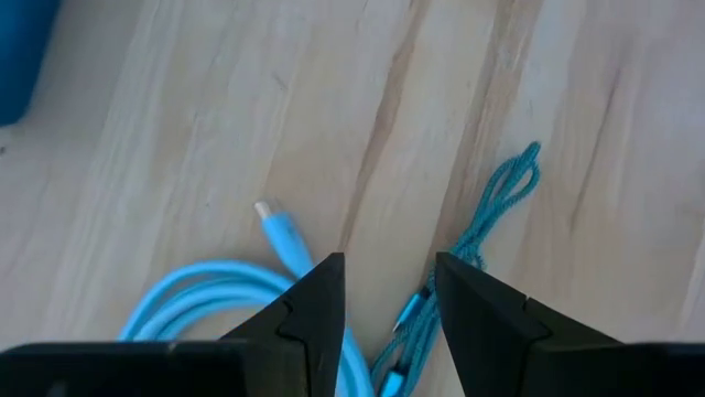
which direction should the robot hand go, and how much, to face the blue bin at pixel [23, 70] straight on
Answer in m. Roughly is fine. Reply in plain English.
Move 0.18 meters to the left and 0.06 meters up to align with the blue bin.

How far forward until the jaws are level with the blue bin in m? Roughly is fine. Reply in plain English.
It's 0.09 meters.

